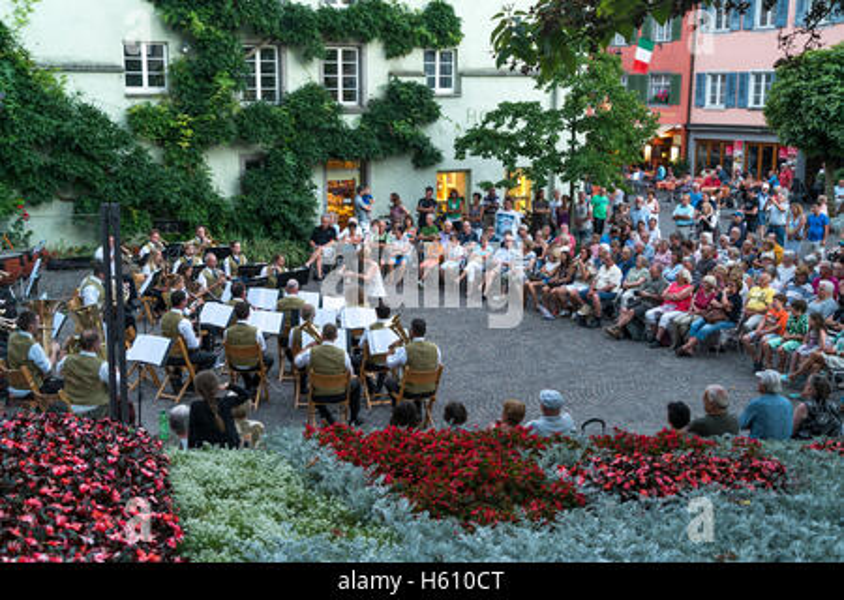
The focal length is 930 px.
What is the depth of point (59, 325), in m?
12.789
